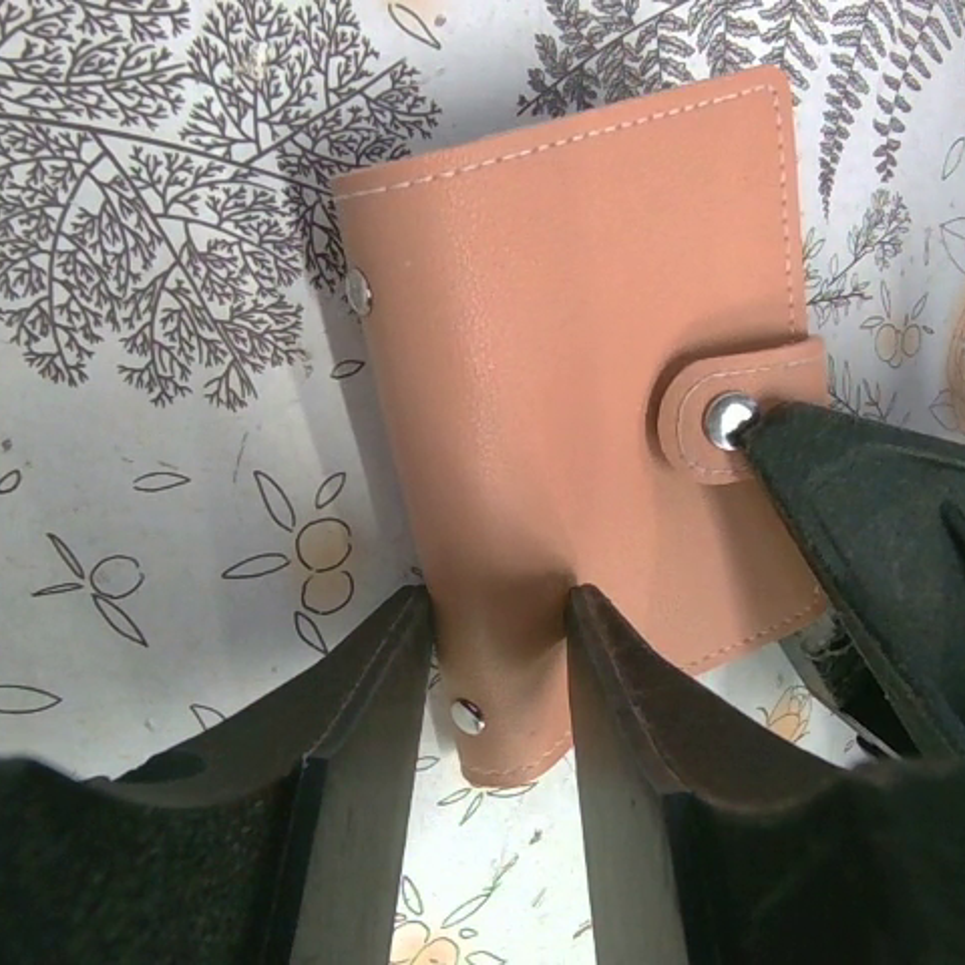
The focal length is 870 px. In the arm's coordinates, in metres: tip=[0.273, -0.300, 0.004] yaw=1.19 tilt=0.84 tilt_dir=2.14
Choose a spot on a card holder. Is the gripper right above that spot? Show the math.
Card holder: pixel (571, 250)
Where the gripper would land: (496, 600)
Error right in the image ≈ 0.006 m
Error up in the image ≈ 0.058 m
Image right, in the arm's axes = (cos(yaw), sin(yaw)) = (cos(1.19), sin(1.19)) = (0.372, 0.928)
Image up, in the arm's axes = (-sin(yaw), cos(yaw)) = (-0.928, 0.372)
Move = error right · image right + error up · image up = 0.006 · (0.372, 0.928) + 0.058 · (-0.928, 0.372) = (-0.052, 0.027) m
Target = tip + move = (0.273, -0.300) + (-0.052, 0.027) = (0.221, -0.273) m
Distance to move = √((-0.052)² + 0.027²) = 0.059 m
Lined up (within 0.02 m)? 0.059 ≥ 0.02, so no
